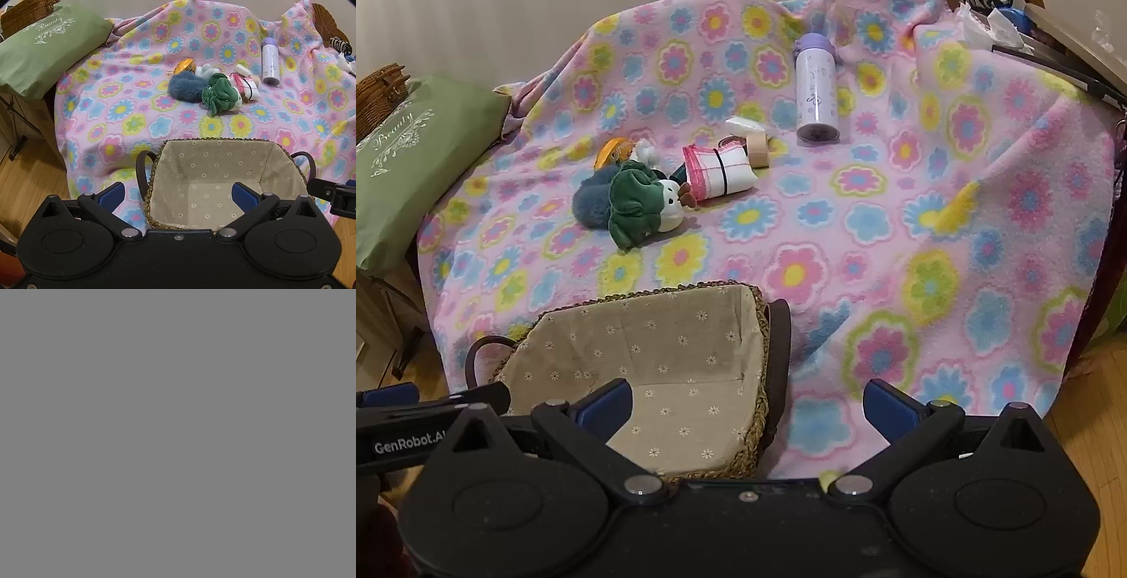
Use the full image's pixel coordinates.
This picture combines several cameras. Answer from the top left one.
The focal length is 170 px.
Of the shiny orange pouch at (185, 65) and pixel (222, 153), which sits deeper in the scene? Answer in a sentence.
Comparing pixel (222, 153) and the shiny orange pouch at (185, 65), the more distant object is the shiny orange pouch at (185, 65).

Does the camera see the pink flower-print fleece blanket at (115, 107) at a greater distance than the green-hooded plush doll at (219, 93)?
yes

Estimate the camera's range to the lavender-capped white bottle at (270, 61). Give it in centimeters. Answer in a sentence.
The camera sees the lavender-capped white bottle at (270, 61) at a depth of 44.6 cm.

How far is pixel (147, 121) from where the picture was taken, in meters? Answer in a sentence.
Pixel (147, 121) sits 0.335 m from the camera.

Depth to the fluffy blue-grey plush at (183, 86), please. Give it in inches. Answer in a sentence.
The depth of the fluffy blue-grey plush at (183, 86) is 14.2 in.

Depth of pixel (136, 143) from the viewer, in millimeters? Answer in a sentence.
Pixel (136, 143) appears at a camera distance of 310 mm.

